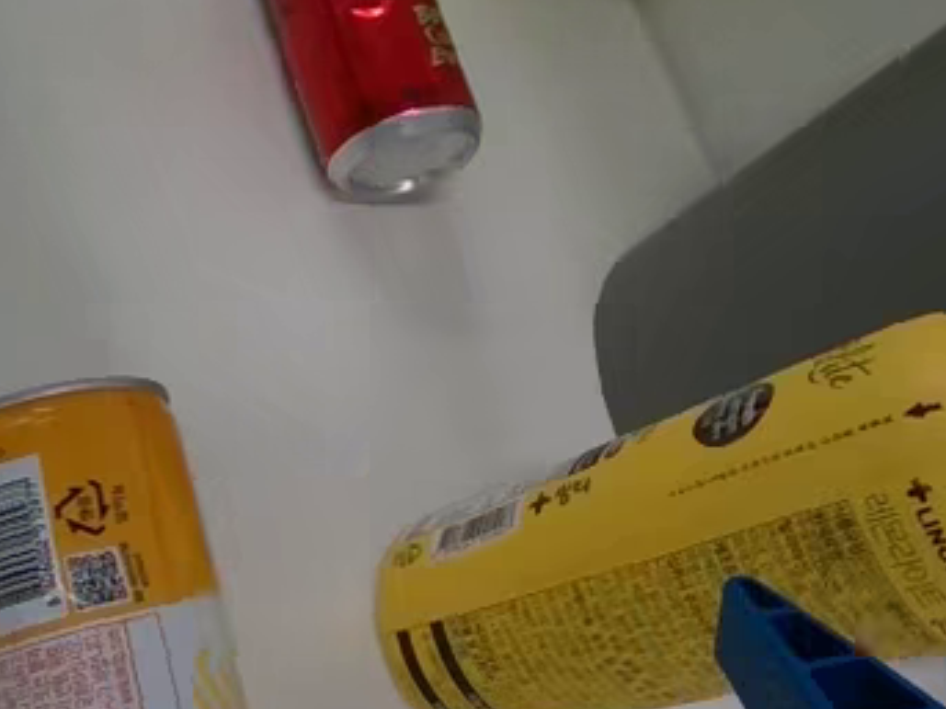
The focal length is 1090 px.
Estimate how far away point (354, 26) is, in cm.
33.7
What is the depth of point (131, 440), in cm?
21.1
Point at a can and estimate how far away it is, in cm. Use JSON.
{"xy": [379, 78], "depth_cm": 33.1}
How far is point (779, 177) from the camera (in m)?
0.37
